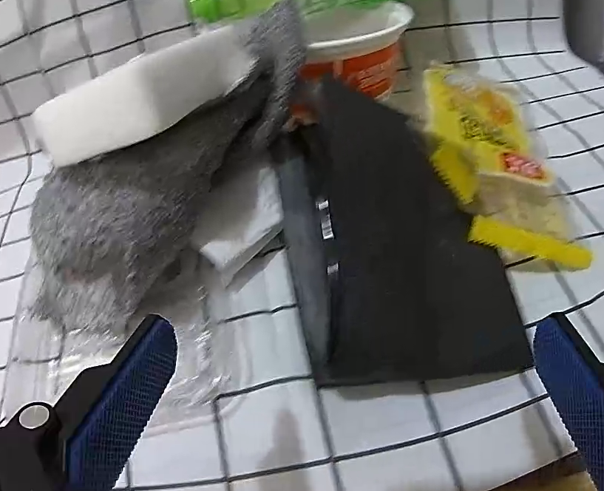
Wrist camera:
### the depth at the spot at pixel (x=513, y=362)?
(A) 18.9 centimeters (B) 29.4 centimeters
A

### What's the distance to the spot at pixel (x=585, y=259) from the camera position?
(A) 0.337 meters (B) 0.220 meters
B

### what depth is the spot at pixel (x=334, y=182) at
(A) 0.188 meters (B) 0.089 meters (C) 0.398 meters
A

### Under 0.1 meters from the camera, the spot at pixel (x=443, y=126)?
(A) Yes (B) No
B

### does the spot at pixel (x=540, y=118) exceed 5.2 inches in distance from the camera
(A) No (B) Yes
B

